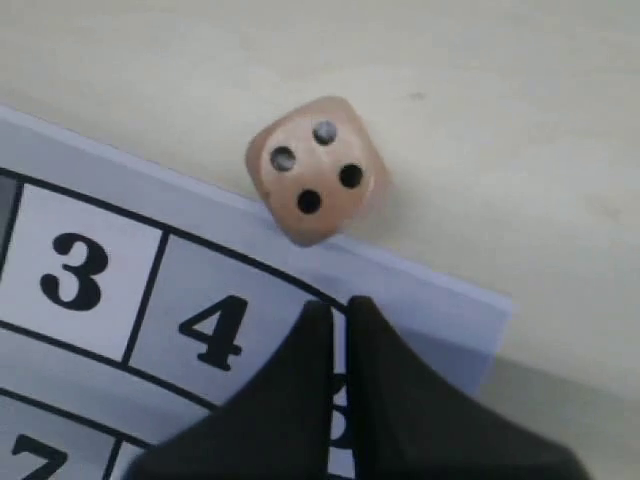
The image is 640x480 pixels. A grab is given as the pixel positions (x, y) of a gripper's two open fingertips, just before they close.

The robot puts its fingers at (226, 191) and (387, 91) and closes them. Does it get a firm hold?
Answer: Yes

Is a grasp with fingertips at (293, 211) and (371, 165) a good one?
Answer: No

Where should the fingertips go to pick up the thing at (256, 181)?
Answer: [[241, 220], [406, 118]]

